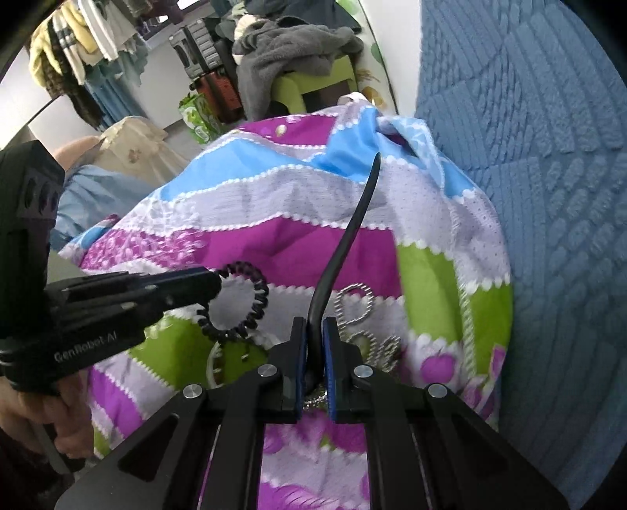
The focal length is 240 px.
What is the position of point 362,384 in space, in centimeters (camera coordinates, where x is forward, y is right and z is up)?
(7.2, 1.7, -4.1)

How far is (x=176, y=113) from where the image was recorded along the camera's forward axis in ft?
5.98

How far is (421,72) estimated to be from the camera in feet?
0.49

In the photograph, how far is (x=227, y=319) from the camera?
0.19 metres

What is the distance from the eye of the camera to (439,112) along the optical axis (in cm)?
14.8

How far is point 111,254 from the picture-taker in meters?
0.26

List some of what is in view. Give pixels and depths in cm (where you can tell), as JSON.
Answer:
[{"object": "green stool", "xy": [294, 93], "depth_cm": 47.3}, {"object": "thin curved black headband", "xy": [344, 243], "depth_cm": 14.2}, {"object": "white ring", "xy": [214, 365]}, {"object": "blue textured bedspread", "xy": [548, 196]}]

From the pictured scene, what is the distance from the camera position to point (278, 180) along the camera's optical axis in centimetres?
23.0

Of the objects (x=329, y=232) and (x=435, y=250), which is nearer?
(x=435, y=250)

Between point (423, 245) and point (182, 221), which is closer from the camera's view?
point (423, 245)

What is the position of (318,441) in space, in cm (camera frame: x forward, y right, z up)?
(12.5, 0.4, -11.8)

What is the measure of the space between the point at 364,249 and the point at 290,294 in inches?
2.71

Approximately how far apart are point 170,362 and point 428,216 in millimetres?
229

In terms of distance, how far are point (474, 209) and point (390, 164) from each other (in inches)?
2.59

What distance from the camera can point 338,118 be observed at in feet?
0.72

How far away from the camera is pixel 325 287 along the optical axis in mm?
128

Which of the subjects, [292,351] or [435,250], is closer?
[292,351]
